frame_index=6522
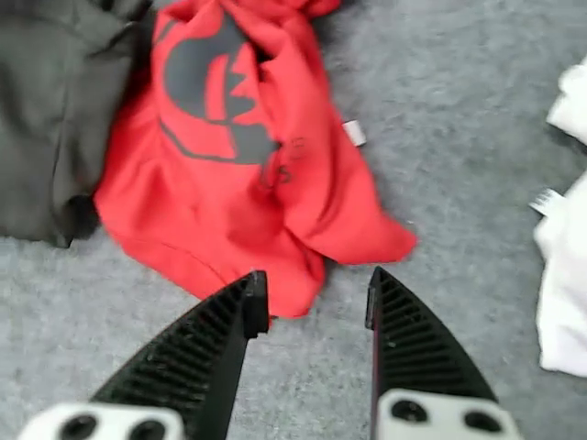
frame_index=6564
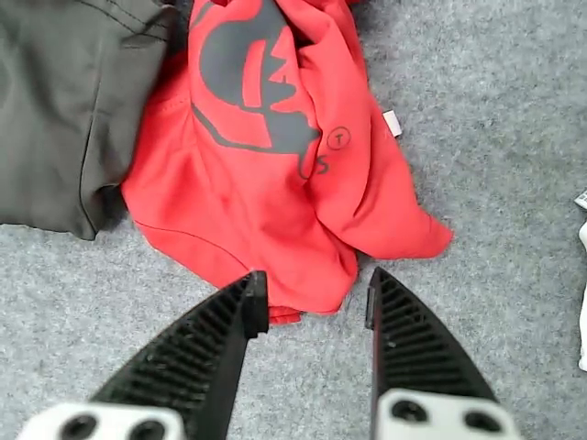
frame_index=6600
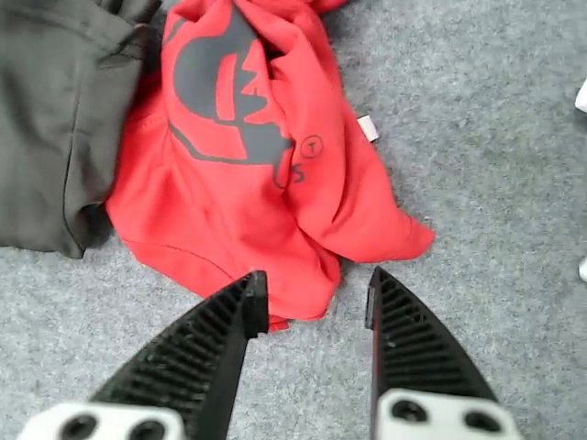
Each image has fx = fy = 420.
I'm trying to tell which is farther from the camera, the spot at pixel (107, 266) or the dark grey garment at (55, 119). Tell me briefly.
The spot at pixel (107, 266) is deeper.
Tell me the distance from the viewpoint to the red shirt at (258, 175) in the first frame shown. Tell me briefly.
19.6 centimetres or so.
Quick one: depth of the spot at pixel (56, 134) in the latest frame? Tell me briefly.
Somewhere near 22.8 centimetres.
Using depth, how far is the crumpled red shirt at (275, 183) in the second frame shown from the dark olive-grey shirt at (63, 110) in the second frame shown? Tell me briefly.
Close to 12.5 centimetres.
